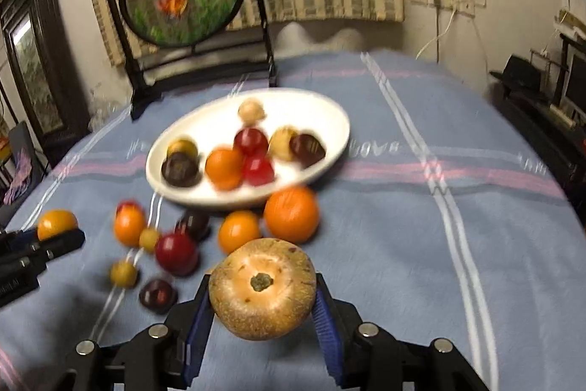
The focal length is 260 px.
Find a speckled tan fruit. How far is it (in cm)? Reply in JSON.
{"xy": [263, 293], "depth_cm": 9.8}
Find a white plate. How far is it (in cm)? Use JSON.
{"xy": [323, 117], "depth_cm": 32.6}
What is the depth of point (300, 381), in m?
0.139
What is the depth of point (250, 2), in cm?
77.8
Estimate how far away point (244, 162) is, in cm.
26.2
